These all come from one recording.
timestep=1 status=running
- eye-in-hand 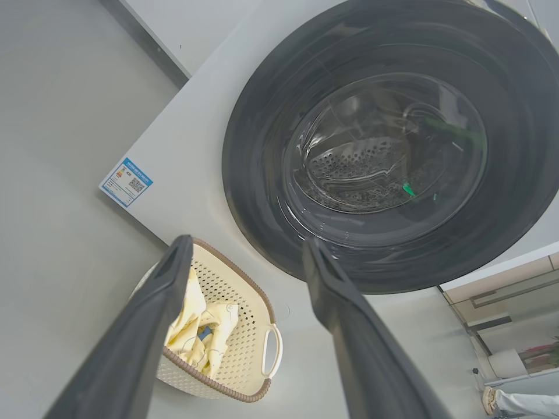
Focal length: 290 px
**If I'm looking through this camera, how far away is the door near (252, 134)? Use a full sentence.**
The door near (252, 134) is at a depth of 0.413 m.

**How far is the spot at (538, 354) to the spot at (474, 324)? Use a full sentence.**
A string stretched from the spot at (538, 354) to the spot at (474, 324) would measure 0.799 m.

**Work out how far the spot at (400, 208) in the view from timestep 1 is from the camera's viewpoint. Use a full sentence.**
From the lens, the spot at (400, 208) in the view from timestep 1 is about 0.544 m away.

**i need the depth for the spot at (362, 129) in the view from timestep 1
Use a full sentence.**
Measured from the camera, the spot at (362, 129) in the view from timestep 1 is 0.464 m away.

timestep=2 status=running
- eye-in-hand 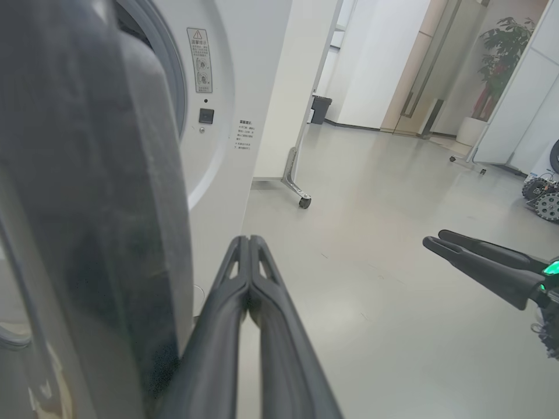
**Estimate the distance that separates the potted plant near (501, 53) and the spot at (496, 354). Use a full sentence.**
Measured point to point, the potted plant near (501, 53) and the spot at (496, 354) are 3.958 m apart.

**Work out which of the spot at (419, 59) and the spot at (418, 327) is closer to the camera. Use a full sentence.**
Between the spot at (419, 59) and the spot at (418, 327), the one more in the foreground is the spot at (418, 327).

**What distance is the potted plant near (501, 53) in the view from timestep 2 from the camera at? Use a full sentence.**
The camera sees the potted plant near (501, 53) in the view from timestep 2 at a depth of 3.445 m.

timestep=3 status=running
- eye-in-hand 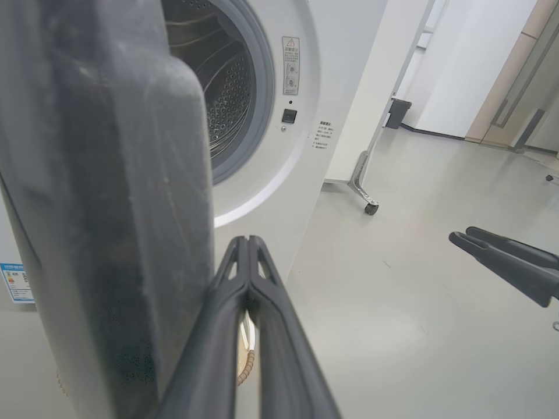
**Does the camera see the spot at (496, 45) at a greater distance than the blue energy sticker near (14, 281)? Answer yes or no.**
Yes

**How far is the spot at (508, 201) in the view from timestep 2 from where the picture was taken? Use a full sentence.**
The distance between the camera and the spot at (508, 201) in the view from timestep 2 comes out to 2.224 m.

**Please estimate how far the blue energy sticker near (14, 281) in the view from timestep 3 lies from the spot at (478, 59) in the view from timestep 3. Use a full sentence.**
The distance from the blue energy sticker near (14, 281) in the view from timestep 3 to the spot at (478, 59) in the view from timestep 3 is 3.858 m.

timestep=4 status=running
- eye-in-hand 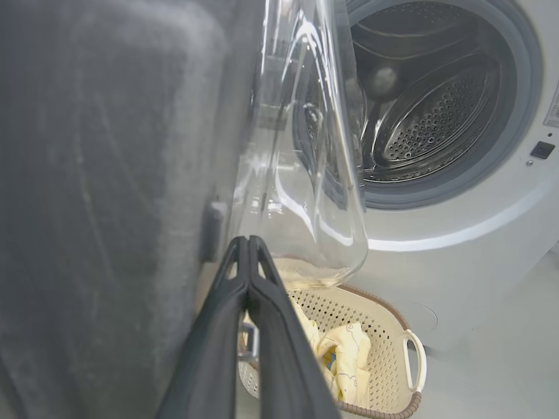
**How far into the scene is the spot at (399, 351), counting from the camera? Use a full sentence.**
From the lens, the spot at (399, 351) is about 0.503 m away.

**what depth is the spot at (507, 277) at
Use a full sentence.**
The distance between the lens and the spot at (507, 277) is 0.499 m.

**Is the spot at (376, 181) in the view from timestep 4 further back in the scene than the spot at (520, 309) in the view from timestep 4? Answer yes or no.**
No

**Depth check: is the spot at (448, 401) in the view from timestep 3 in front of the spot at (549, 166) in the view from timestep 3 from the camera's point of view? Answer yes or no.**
Yes

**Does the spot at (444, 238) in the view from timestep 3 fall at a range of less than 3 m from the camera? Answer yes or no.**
Yes

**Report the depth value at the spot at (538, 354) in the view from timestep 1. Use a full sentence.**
The spot at (538, 354) in the view from timestep 1 sits 3.776 m from the camera.

